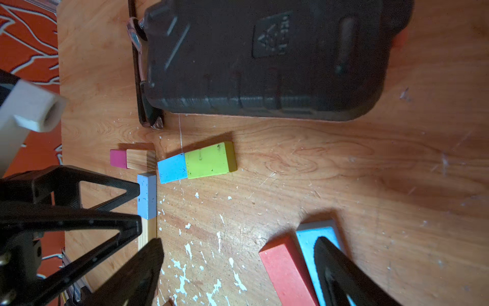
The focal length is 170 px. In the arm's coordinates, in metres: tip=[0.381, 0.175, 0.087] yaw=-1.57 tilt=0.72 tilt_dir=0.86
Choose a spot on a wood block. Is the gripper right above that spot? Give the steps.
Wood block: pixel (136, 158)
Where the gripper would land: (283, 208)
Error right in the image ≈ -0.230 m
Error up in the image ≈ 0.031 m
Image right, in the arm's axes = (cos(yaw), sin(yaw)) = (cos(-1.57), sin(-1.57)) = (0.001, -1.000)
Image up, in the arm's axes = (-sin(yaw), cos(yaw)) = (1.000, 0.001)
Move = error right × image right + error up × image up = -0.230 × (0.001, -1.000) + 0.031 × (1.000, 0.001) = (0.031, 0.230) m
Goal = tip + move = (0.381, 0.175) + (0.031, 0.230) = (0.412, 0.405) m
Distance to move = √(0.031² + 0.230²) = 0.232 m
Lined up (within 0.02 m)? 0.232 ≥ 0.02, so no
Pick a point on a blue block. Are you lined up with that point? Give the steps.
Blue block: pixel (307, 238)
Where the gripper would land: (283, 208)
Error right in the image ≈ 0.023 m
Error up in the image ≈ -0.014 m
Image right, in the arm's axes = (cos(yaw), sin(yaw)) = (cos(-1.57), sin(-1.57)) = (0.001, -1.000)
Image up, in the arm's axes = (-sin(yaw), cos(yaw)) = (1.000, 0.001)
Move = error right × image right + error up × image up = 0.023 × (0.001, -1.000) + (-0.014) × (1.000, 0.001) = (-0.014, -0.023) m
Goal = tip + move = (0.381, 0.175) + (-0.014, -0.023) = (0.367, 0.152) m
Distance to move = √((-0.014)² + (-0.023)²) = 0.027 m
Lined up (within 0.02 m)? 0.027 ≥ 0.02, so no
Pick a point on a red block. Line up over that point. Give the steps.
Red block: pixel (288, 273)
Where the gripper would land: (283, 208)
Error right in the image ≈ 0.009 m
Error up in the image ≈ -0.044 m
Image right, in the arm's axes = (cos(yaw), sin(yaw)) = (cos(-1.57), sin(-1.57)) = (0.001, -1.000)
Image up, in the arm's axes = (-sin(yaw), cos(yaw)) = (1.000, 0.001)
Move = error right × image right + error up × image up = 0.009 × (0.001, -1.000) + (-0.044) × (1.000, 0.001) = (-0.044, -0.009) m
Goal = tip + move = (0.381, 0.175) + (-0.044, -0.009) = (0.337, 0.166) m
Distance to move = √((-0.044)² + (-0.009)²) = 0.045 m
Lined up to begin with (within 0.02 m)? 0.045 ≥ 0.02, so no
